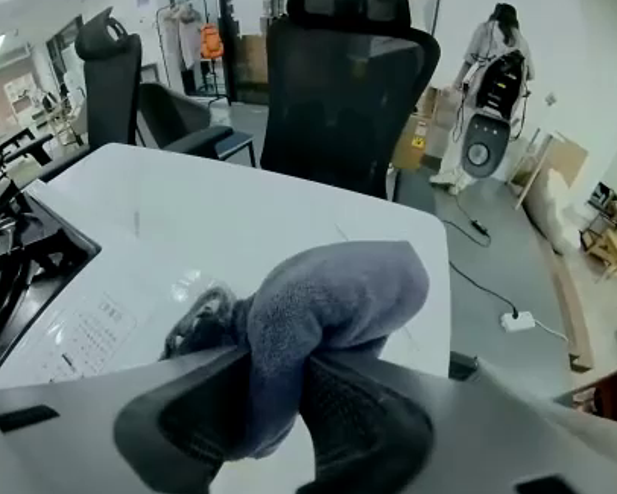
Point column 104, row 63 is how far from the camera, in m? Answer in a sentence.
By my estimate, point column 104, row 63 is 0.493 m from the camera.
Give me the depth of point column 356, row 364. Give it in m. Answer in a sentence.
Relative to the camera, point column 356, row 364 sits at a depth of 0.083 m.
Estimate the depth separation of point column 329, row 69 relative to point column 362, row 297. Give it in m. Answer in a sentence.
Taking point column 362, row 297 as the reference, point column 329, row 69 is farther away by 0.461 m.
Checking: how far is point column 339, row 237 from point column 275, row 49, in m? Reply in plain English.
Straight-line distance, point column 339, row 237 to point column 275, row 49: 0.697 m.
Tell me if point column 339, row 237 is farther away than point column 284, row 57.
no
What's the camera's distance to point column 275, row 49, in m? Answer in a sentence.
Point column 275, row 49 appears at a camera distance of 0.572 m.
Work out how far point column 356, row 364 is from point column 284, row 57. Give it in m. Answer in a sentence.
The estimated distance from point column 284, row 57 to point column 356, row 364 is 0.799 m.
